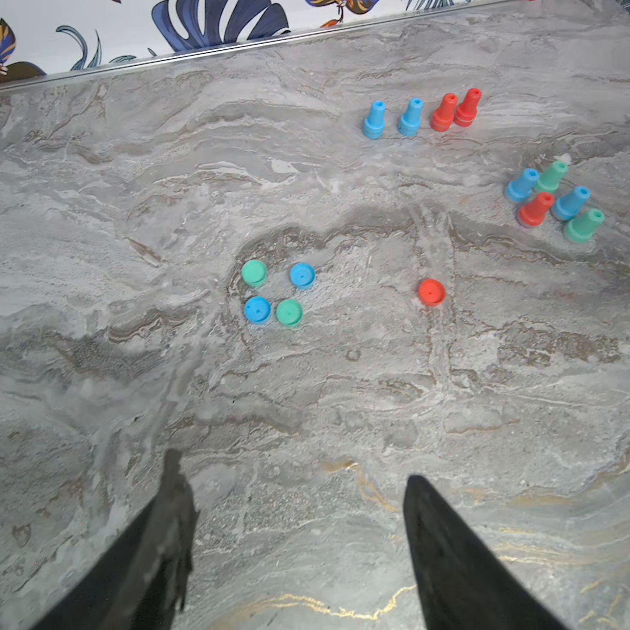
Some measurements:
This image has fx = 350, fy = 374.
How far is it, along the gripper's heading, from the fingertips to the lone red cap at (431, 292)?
26.3 centimeters.
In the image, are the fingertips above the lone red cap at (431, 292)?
No.
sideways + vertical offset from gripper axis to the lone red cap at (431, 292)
13.7 centimeters right and 7.1 centimeters down.
